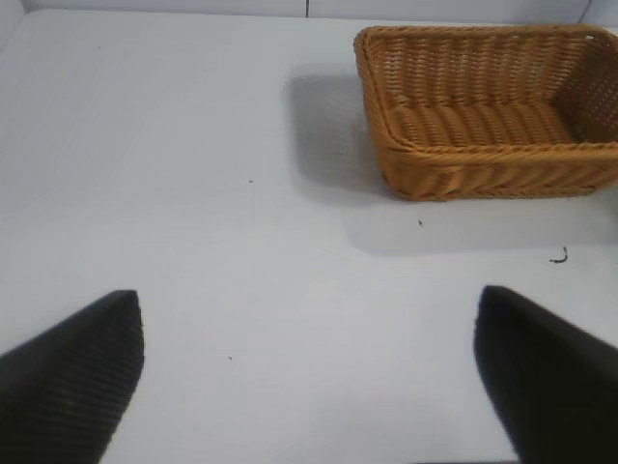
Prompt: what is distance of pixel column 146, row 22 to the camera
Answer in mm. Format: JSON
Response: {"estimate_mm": 649}

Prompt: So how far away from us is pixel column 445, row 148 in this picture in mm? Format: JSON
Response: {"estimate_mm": 406}

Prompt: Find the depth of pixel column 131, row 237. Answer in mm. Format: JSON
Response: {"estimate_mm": 438}

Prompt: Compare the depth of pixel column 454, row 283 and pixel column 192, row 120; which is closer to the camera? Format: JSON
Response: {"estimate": "pixel column 454, row 283"}

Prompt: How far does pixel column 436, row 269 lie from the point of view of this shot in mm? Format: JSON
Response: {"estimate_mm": 435}

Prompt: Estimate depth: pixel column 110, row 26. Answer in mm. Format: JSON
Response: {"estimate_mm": 639}

